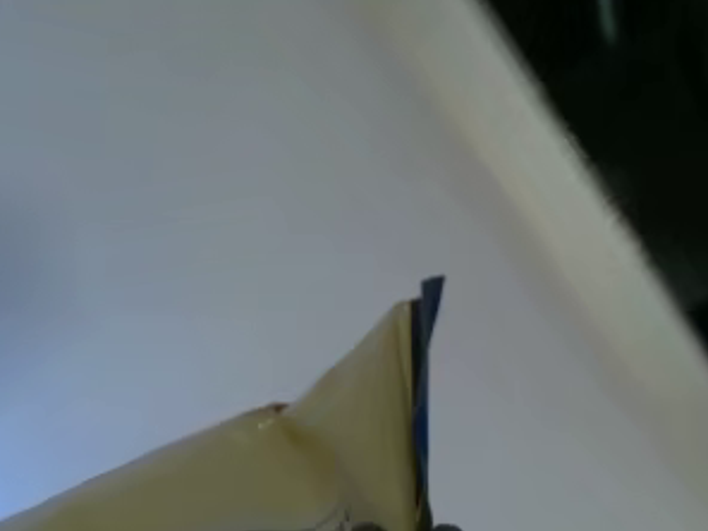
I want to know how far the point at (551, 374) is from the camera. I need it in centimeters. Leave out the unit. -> 43.0
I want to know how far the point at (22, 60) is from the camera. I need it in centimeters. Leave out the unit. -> 32.4
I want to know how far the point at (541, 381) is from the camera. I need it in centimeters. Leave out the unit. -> 42.6
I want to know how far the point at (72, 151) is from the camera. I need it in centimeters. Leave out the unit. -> 32.4
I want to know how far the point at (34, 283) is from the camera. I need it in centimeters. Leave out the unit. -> 30.0
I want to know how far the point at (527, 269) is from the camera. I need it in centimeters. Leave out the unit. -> 44.0
